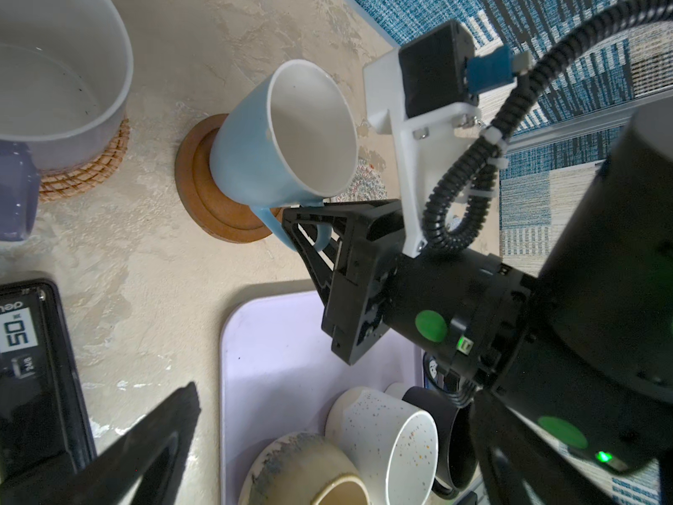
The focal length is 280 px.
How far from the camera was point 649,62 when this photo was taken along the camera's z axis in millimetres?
505

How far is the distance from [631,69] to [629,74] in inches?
0.55

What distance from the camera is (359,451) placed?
0.892 feet

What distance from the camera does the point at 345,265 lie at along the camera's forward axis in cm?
14.0

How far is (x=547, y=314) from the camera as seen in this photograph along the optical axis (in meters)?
0.102

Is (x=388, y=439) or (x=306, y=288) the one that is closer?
(x=388, y=439)

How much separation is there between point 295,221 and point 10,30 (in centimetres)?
20.0

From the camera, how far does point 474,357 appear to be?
12.6cm

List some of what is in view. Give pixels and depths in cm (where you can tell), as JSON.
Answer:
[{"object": "lilac cup", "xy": [32, 91], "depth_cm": 17.4}, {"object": "rattan coaster", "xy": [86, 174], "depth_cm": 18.8}, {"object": "light blue cup", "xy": [282, 139]}, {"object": "dark brown coaster", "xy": [203, 196], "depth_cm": 23.4}]

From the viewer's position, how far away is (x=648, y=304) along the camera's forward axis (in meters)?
0.072

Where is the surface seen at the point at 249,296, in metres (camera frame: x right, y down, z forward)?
(-0.083, 0.039, 0.270)

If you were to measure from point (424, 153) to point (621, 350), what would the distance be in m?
0.097

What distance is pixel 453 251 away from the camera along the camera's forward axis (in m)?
0.136

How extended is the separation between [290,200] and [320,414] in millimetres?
239

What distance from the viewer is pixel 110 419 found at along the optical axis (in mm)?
200

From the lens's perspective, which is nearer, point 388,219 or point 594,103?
point 388,219

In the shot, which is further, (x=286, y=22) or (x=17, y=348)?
(x=286, y=22)

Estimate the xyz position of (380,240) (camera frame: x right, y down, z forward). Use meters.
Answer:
(0.019, -0.005, 0.127)
